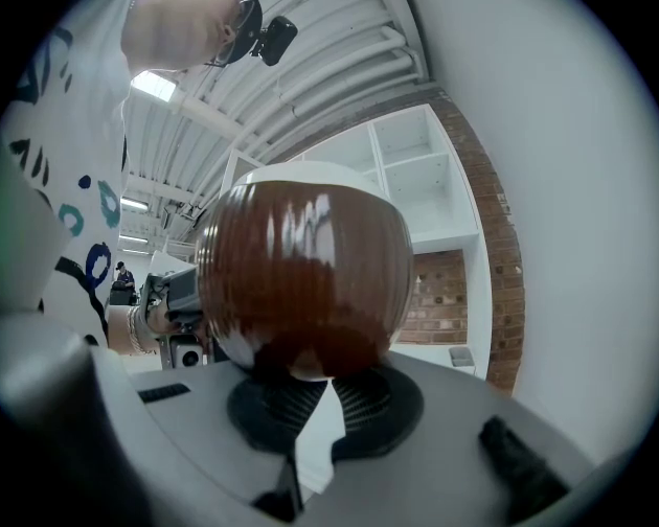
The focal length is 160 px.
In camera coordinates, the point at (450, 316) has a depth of 0.627 m.
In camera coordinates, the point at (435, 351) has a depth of 0.551 m.
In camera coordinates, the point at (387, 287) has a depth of 0.065 m.
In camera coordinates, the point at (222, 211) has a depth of 0.060 m.
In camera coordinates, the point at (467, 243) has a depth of 0.485 m.
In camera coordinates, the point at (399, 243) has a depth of 0.070 m.
